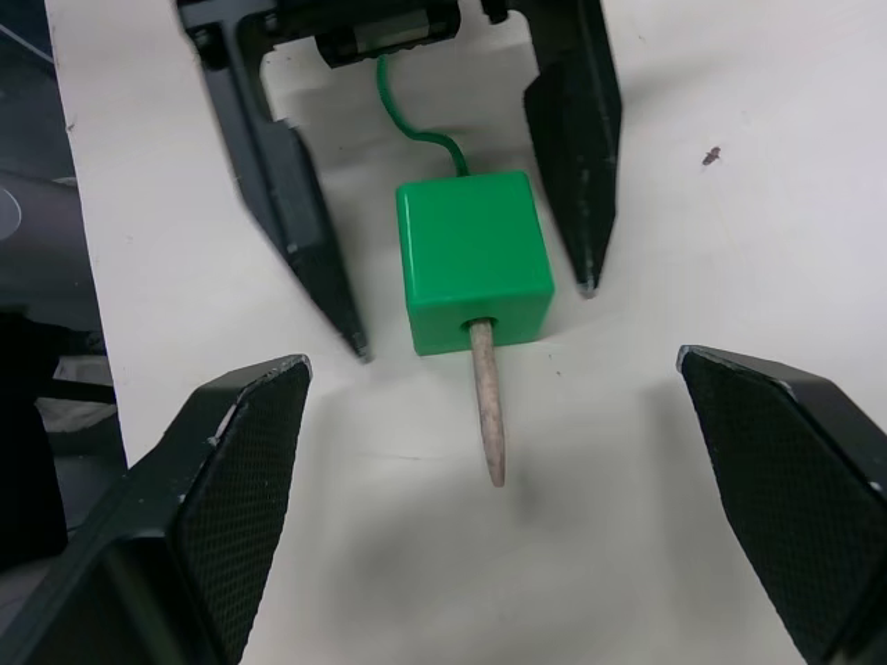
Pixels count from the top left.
the green block depth (from camera): 4.2 in
the green block width (real): 1.1 in
